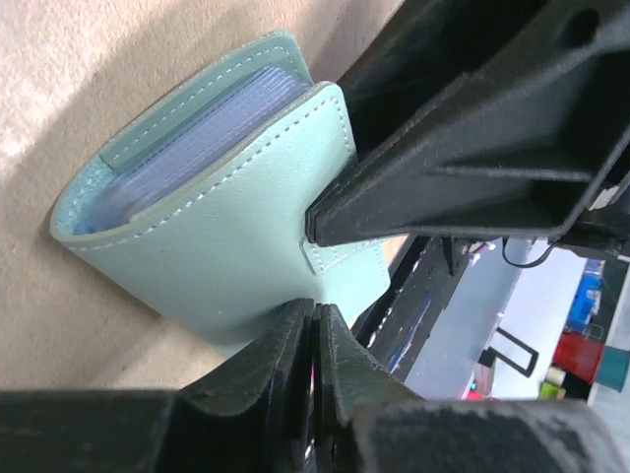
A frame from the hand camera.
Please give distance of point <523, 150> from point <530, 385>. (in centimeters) 258.4 cm
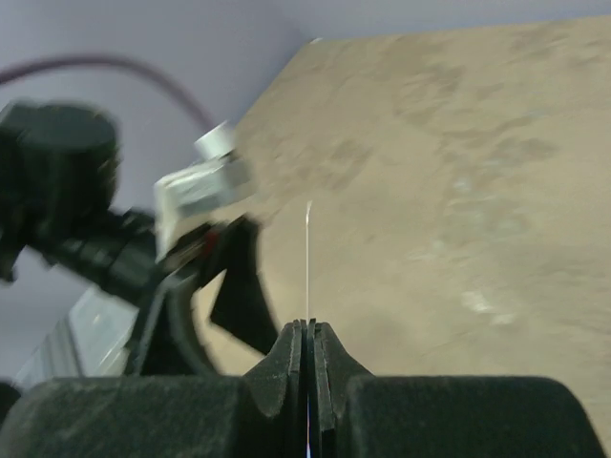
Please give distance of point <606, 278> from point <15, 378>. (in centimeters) 93.7 cm
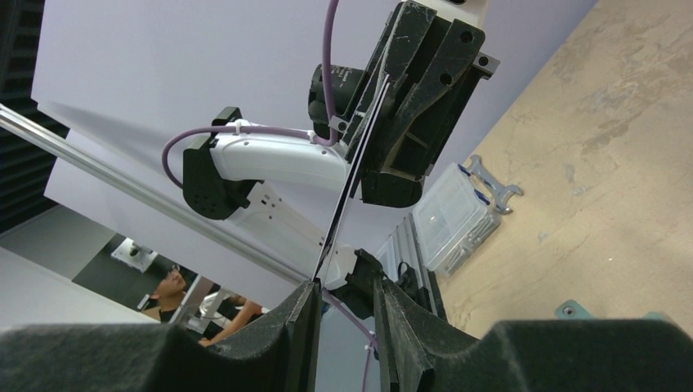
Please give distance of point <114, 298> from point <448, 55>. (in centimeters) 136.2 cm
